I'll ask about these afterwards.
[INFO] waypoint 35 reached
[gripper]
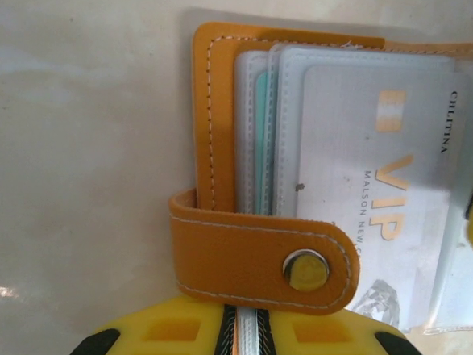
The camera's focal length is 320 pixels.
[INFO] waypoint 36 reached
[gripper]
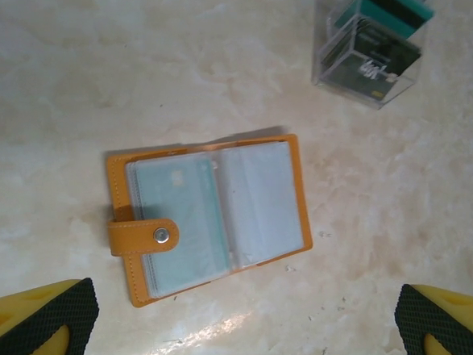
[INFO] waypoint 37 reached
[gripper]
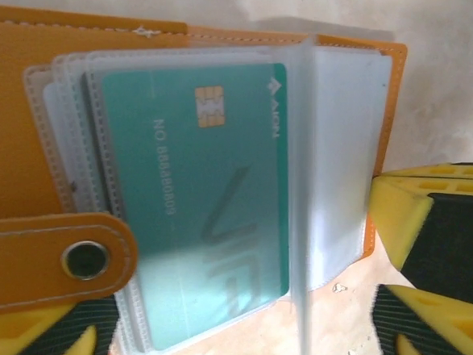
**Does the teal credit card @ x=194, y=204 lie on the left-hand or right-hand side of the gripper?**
left

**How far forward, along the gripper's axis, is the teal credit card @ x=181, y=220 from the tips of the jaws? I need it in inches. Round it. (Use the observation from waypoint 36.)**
5

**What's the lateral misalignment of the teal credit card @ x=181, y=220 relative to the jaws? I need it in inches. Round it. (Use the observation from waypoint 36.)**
left by 2

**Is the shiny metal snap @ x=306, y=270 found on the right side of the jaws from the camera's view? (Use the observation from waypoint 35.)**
Yes

